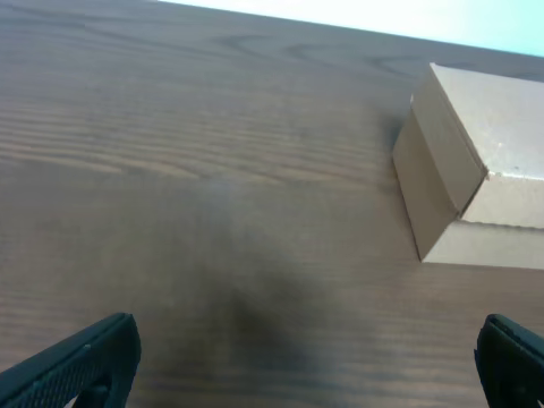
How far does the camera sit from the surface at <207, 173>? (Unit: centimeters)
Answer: I'd say 32.7 centimeters.
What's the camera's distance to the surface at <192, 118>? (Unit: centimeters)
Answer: I'd say 37.6 centimeters.
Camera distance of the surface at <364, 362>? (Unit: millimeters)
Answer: I'd estimate 231 millimeters.
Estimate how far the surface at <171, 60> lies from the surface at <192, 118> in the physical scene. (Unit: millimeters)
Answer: 113 millimeters or so.
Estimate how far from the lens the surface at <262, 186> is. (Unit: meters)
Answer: 0.324 meters, roughly.
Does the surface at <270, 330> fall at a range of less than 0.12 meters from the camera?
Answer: no
